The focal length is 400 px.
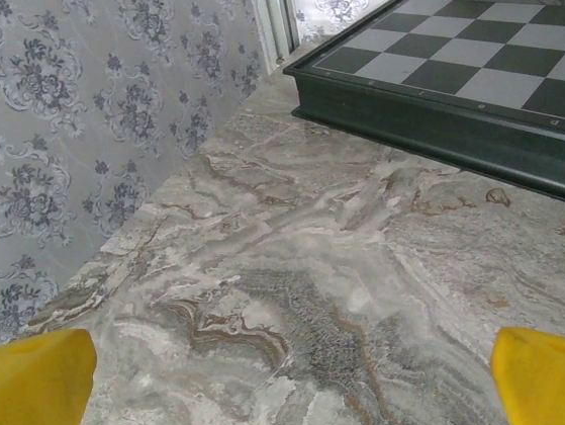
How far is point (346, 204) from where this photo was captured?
0.257 metres

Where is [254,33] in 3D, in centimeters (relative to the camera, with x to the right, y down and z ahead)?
(-3.5, -22.1, 48.5)

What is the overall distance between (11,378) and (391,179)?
235mm

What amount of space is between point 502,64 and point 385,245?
0.156 metres

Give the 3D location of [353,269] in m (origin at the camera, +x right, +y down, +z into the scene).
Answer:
(0.039, 0.031, 0.219)

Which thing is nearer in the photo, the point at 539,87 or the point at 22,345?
the point at 22,345

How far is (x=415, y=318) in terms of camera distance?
0.628 feet

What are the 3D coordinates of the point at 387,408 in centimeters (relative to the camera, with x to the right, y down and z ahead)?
(4.4, 8.1, 16.6)

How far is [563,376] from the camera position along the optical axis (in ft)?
0.233

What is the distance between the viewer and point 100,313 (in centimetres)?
23.3

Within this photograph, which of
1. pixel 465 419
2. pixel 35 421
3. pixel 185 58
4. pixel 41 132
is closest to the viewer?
pixel 35 421

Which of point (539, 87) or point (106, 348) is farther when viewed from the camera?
point (539, 87)

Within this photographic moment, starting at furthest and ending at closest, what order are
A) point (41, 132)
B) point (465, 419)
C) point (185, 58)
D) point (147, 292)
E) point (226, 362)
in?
point (185, 58), point (41, 132), point (147, 292), point (226, 362), point (465, 419)

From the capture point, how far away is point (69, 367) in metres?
0.087

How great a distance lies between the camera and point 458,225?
0.227 meters

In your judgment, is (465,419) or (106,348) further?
(106,348)

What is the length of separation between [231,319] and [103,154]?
20.1 cm

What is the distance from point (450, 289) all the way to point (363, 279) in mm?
43

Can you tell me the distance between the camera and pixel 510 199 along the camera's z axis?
0.232m

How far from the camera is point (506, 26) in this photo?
1.000 ft

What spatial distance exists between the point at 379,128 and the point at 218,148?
5.27 inches

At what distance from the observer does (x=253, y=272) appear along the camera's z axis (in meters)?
0.232

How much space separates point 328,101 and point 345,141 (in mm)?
36
